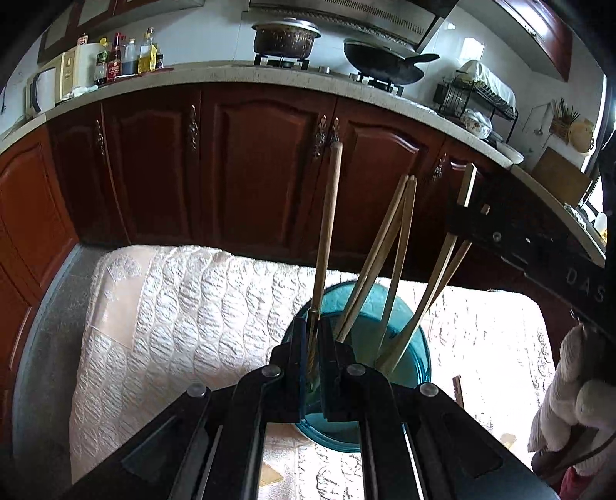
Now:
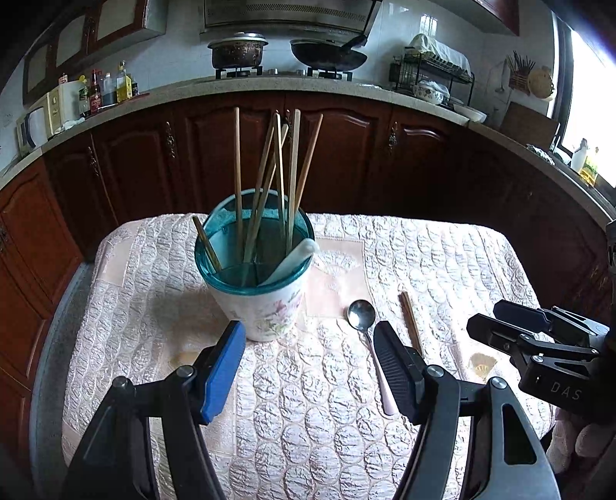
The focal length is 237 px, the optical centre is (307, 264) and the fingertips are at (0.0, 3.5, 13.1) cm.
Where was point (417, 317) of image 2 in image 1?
[465, 402]
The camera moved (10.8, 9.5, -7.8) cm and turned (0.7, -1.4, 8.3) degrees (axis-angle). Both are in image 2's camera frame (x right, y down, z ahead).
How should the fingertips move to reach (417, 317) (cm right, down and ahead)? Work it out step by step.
Match in image 1: (465, 402)
Lens distortion: too large to triangulate
Estimated depth ≈ 31.7 cm
Right of the camera ≈ 16.2 cm
Down from the camera ≈ 7.8 cm
Offset = (right, down, depth) - fingertips = (16.2, 7.8, 31.7) - (0.0, 3.5, 13.1) = (16.2, 4.3, 18.6) cm
Between the fingers? no
